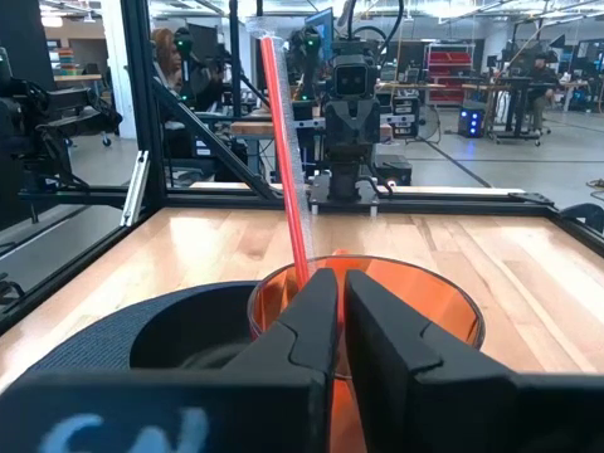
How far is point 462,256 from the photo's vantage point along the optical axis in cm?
57.7

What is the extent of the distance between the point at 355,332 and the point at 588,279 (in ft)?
1.825

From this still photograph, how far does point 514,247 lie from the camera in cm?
61.0

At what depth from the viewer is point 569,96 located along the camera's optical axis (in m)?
4.922

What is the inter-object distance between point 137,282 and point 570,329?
19.08 inches

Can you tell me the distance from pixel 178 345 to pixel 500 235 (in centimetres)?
52.6

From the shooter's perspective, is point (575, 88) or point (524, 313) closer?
point (524, 313)

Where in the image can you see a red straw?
(283, 165)

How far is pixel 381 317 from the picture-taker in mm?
76

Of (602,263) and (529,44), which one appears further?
(529,44)

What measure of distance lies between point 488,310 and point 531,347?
0.065 m

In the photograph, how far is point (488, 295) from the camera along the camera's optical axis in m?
0.478

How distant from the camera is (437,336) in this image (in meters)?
0.069

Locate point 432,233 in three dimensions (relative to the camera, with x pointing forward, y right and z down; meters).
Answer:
(0.649, 0.207, 0.011)

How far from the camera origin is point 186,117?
73.4 centimetres

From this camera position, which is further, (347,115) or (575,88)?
(575,88)

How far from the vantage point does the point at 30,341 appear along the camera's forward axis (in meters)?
0.380

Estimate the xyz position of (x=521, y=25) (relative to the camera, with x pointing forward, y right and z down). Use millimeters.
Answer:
(4725, 2551, -2332)
